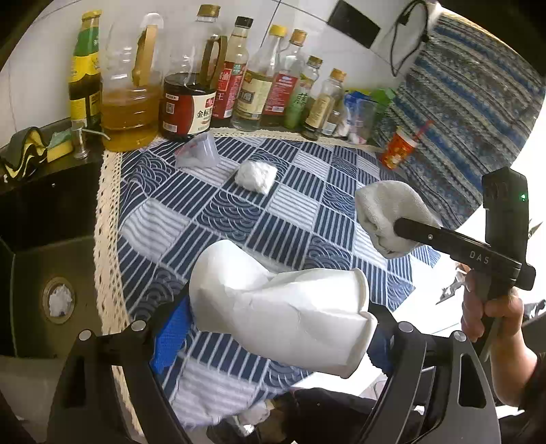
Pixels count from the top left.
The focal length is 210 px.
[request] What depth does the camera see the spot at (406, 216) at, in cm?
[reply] 18.1cm
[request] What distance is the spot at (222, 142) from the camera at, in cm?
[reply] 38.1cm
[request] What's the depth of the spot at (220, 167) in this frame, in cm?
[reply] 33.6cm
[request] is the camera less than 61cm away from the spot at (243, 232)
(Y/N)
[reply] Y
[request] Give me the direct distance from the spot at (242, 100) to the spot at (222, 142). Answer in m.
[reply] 0.102m
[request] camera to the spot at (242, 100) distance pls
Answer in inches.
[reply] 14.7in
